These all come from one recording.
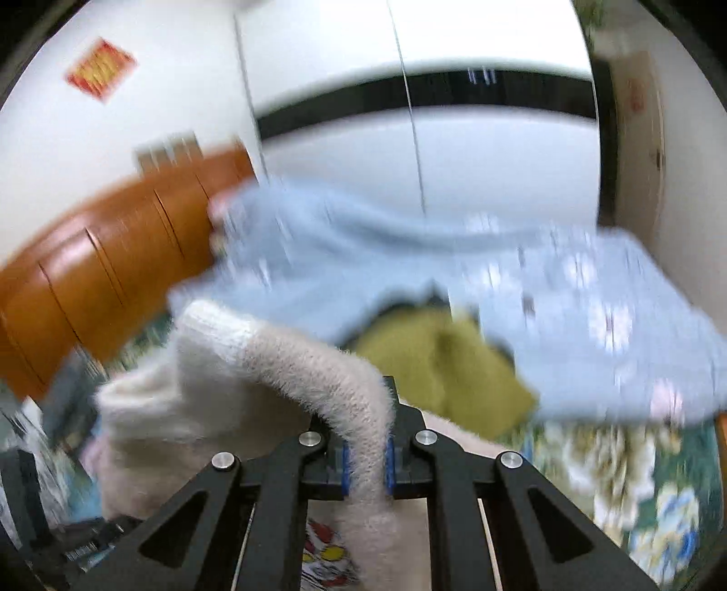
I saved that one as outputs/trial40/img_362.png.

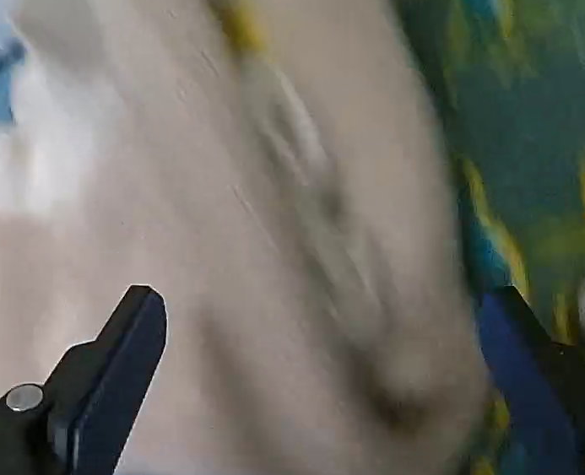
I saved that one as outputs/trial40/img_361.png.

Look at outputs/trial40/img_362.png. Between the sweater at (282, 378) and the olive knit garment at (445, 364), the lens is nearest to the sweater.
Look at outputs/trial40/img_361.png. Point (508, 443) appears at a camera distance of 0.151 meters.
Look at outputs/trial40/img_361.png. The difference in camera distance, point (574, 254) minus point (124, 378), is 0.042 meters.
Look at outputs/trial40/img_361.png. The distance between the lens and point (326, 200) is 0.153 meters.
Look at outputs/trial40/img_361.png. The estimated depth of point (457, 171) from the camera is 0.162 meters.
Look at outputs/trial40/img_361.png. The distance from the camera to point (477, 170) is 0.158 meters.
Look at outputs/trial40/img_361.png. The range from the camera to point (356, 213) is 0.153 meters.
